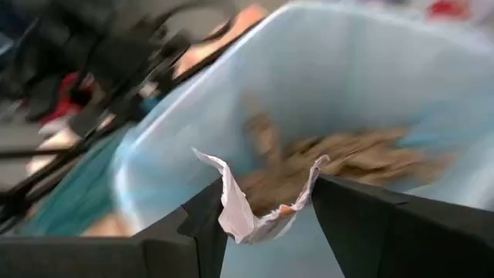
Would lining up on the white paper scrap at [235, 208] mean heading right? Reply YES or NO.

NO.

